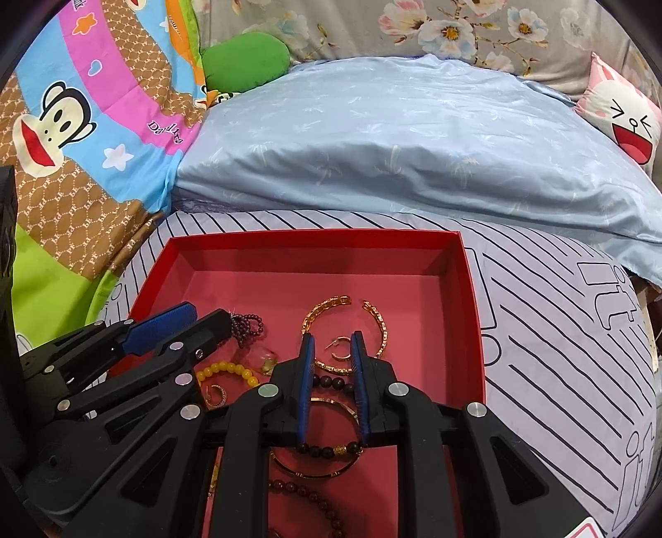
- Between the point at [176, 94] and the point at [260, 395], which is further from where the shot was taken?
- The point at [176, 94].
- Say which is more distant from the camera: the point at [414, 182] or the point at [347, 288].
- The point at [414, 182].
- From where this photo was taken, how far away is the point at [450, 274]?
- ~16.2 cm.
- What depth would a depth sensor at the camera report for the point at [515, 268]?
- ~18.0 cm.
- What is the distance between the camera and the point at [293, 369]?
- ~9.3 cm.
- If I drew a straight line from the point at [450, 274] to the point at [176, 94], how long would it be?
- ~71.5 cm.
